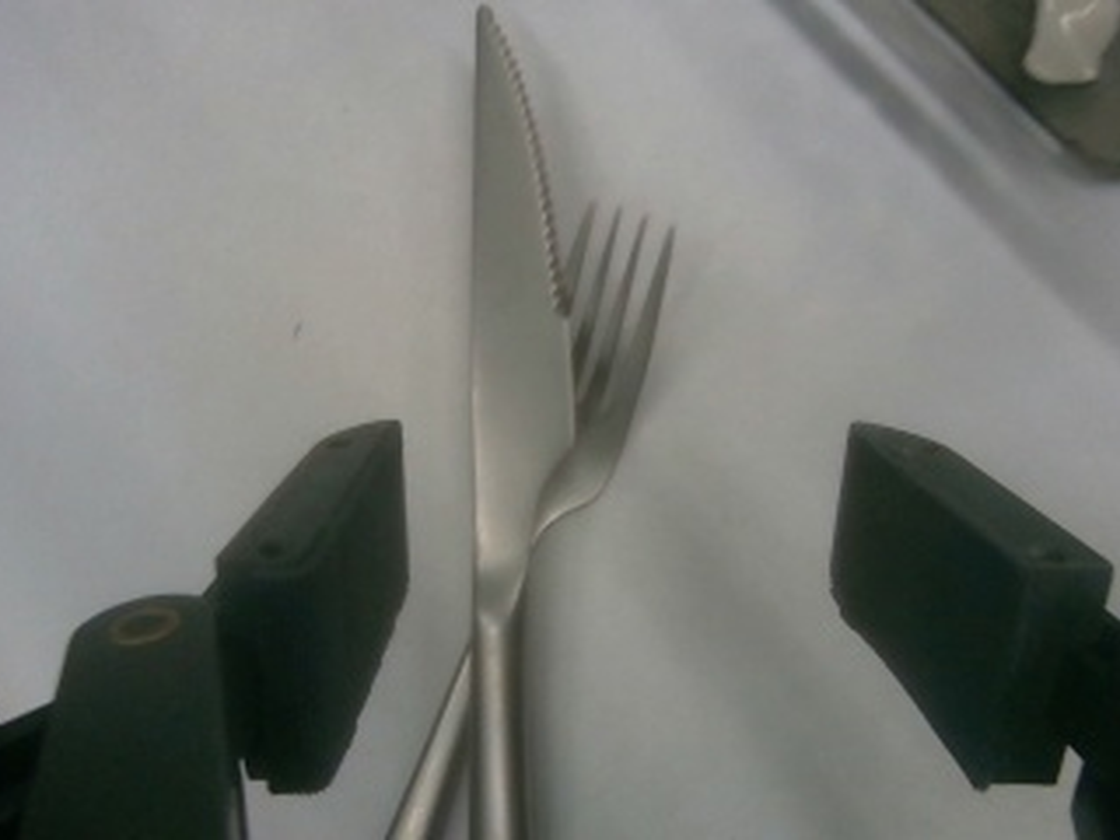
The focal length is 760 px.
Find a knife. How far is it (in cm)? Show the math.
Location: (519, 334)
Opposite edges: (474, 423), (572, 423)
Apparent span = 572 − 474 = 98 px
Actual span ≈ 2.0 cm
Distance from the camera = focal length × actual span / apparent span = 760 × 2.0 / 98 = 15.5 cm
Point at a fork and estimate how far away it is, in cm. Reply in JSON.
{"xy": [610, 344], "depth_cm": 16.6}
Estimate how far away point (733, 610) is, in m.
0.155
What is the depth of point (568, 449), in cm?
14.7
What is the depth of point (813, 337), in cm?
16.3
